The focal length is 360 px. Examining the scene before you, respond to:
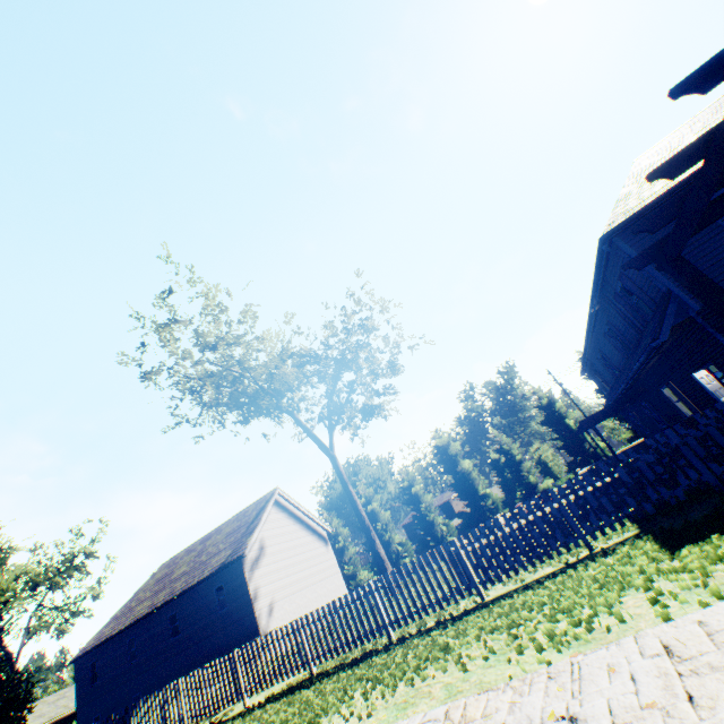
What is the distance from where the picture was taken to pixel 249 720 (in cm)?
856

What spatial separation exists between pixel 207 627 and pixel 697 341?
30.7m

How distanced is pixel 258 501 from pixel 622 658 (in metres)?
30.9

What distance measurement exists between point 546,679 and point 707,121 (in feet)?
65.7

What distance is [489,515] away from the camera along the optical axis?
3431 cm

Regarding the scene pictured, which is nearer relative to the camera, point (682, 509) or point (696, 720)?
point (696, 720)

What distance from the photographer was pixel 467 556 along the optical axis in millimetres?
8758

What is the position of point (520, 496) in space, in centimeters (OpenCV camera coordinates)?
(1544, 1302, 3516)

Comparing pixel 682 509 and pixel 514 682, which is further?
pixel 682 509

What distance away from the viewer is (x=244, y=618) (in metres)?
23.1

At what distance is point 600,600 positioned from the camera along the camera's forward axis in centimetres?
483

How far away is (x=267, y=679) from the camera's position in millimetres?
10430

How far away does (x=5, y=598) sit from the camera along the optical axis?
1642 cm

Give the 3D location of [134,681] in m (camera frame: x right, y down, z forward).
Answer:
(-16.53, 23.17, 26.25)

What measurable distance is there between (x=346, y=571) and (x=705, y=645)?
42.3m

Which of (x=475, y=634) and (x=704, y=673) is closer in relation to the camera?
(x=704, y=673)

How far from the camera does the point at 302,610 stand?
84.7 feet

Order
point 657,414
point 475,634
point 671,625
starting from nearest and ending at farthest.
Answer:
1. point 671,625
2. point 475,634
3. point 657,414

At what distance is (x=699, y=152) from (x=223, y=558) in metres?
30.2

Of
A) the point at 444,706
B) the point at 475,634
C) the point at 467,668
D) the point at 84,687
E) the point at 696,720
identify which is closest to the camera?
the point at 696,720

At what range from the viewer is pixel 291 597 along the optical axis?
2566 centimetres

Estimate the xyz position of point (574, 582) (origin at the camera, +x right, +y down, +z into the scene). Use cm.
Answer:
(355, 368, 605)

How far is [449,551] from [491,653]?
391cm
